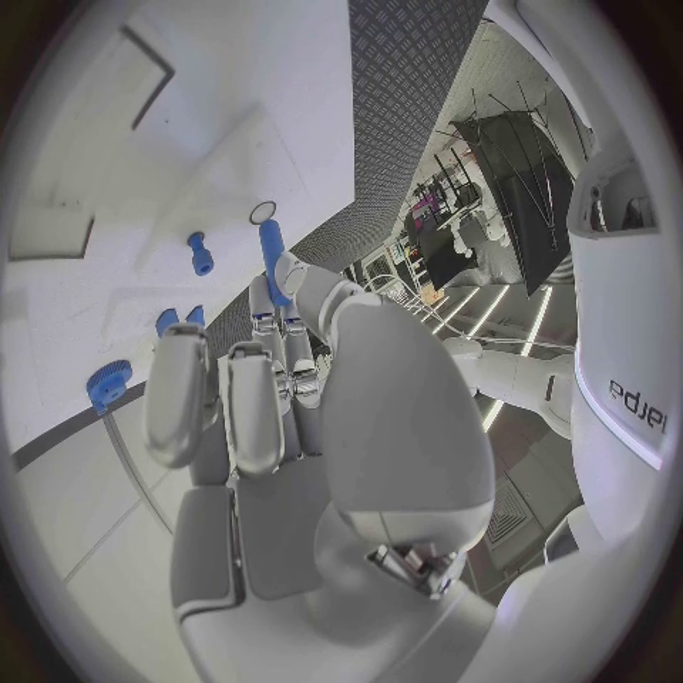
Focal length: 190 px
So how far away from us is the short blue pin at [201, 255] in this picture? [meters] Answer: about 0.096 meters
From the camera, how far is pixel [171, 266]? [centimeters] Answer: about 10.1 centimeters
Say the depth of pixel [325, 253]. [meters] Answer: about 0.334 meters
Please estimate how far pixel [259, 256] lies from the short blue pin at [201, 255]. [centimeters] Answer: about 9.6 centimeters
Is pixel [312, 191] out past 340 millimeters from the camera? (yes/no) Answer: no
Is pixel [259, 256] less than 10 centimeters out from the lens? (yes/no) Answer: no
